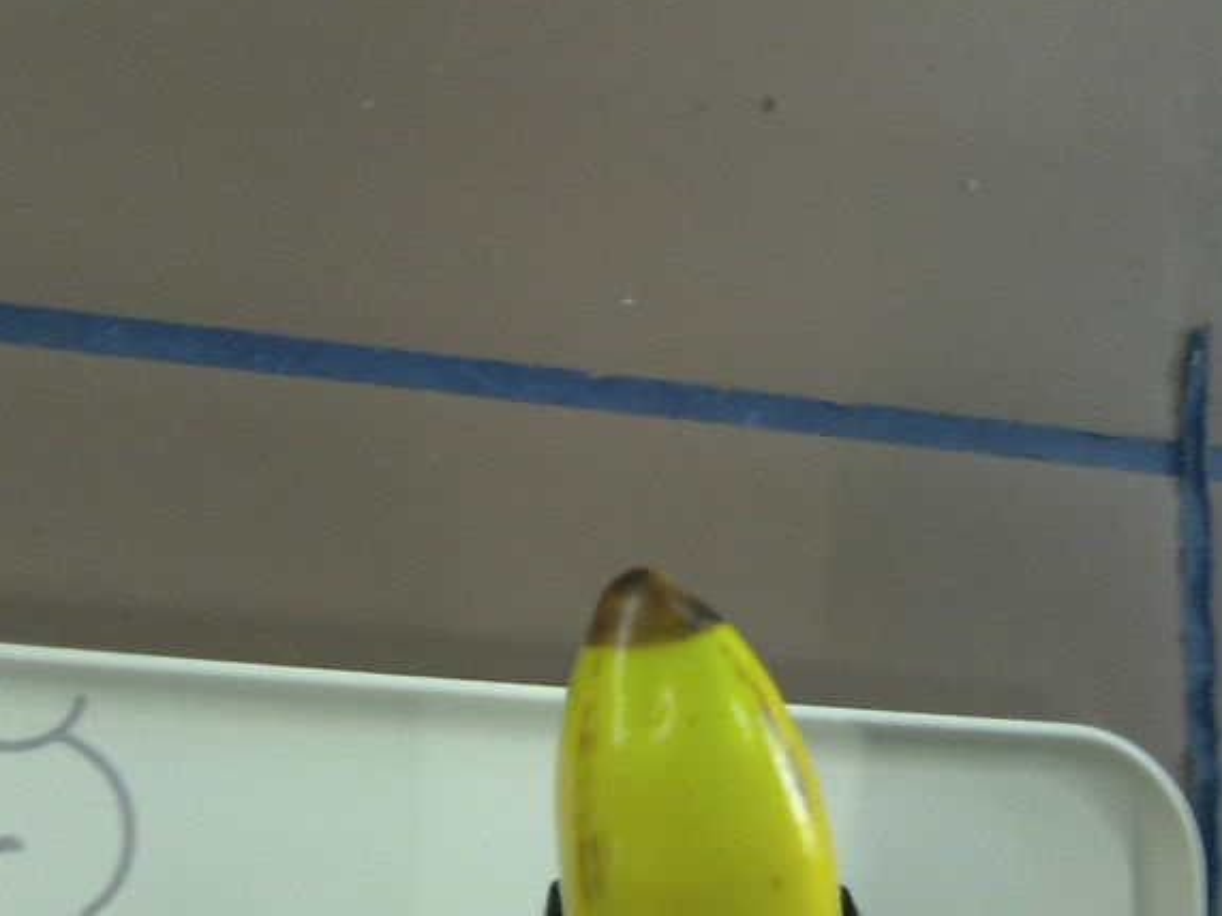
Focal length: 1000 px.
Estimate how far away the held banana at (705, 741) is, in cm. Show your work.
Real size: about 3.5 cm
Opposite edges: (561, 741), (803, 741)
Size in the image = 803 - 561 = 242 px
Depth = focal length * real size / size in the image = 1000 * 3.5 / 242 = 14.5 cm
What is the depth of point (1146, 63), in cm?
29.2
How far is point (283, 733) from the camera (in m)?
0.23
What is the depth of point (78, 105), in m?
0.24
